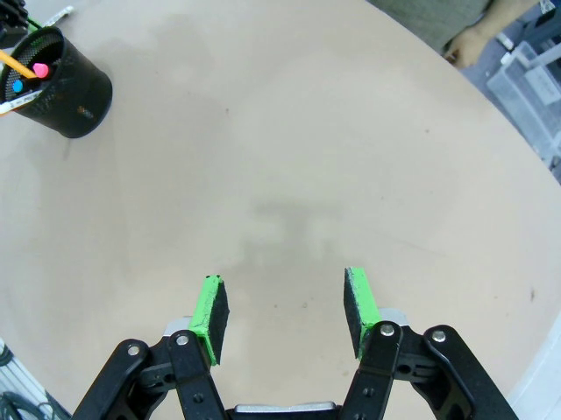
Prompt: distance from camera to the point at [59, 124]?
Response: about 23.8 cm

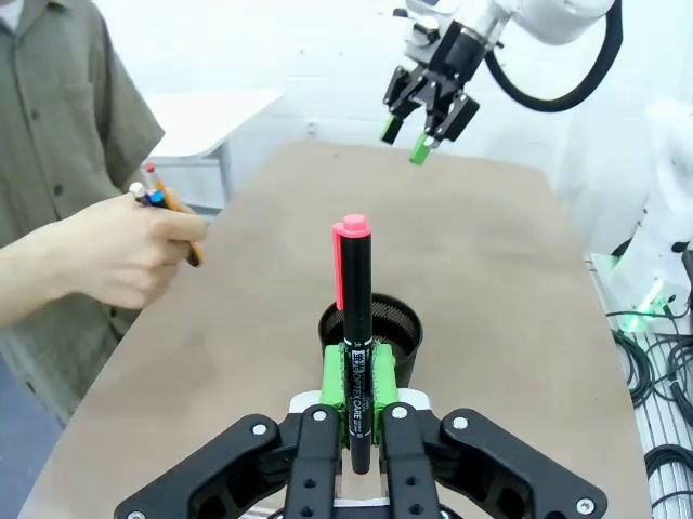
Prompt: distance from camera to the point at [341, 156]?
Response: about 77.2 cm

